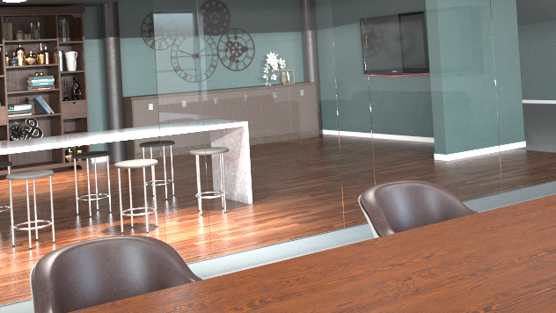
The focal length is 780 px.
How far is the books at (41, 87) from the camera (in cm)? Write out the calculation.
Edges: (27, 87), (55, 87)
Real size ≈ 34.0 cm
Size in pixels = 55 - 27 = 28 px
Distance from the camera = focal length · real size / size in pixels = 780 · 34.0 / 28 = 947.1 cm
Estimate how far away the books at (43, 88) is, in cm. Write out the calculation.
Edges: (27, 89), (54, 87)
Real size ≈ 33.8 cm
Size in pixels = √((54 - 27)² + (89 - 87)²) = 27 px
Distance from the camera = focal length · real size / size in pixels = 780 · 33.8 / 27 = 976.4 cm
